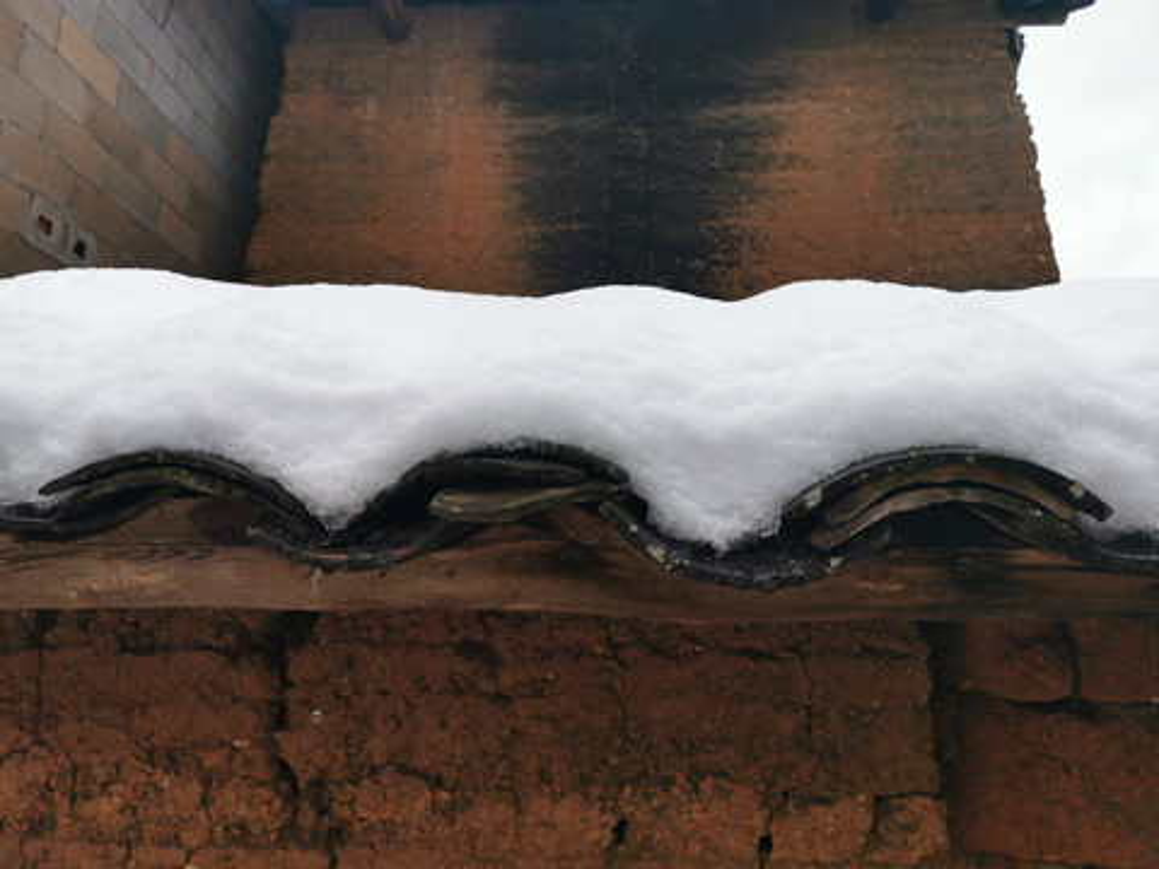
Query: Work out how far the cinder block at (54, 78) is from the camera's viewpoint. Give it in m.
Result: 3.24 m
